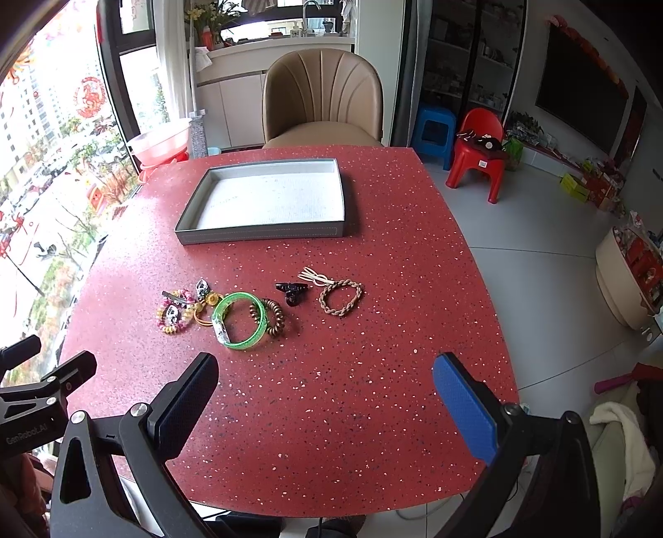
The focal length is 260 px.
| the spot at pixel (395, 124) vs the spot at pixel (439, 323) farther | spot at pixel (395, 124) |
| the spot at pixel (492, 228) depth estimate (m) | 1.22 |
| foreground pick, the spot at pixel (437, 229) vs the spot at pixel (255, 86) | spot at pixel (437, 229) |
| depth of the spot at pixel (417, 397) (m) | 0.27 |
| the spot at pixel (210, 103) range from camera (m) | 1.27 |
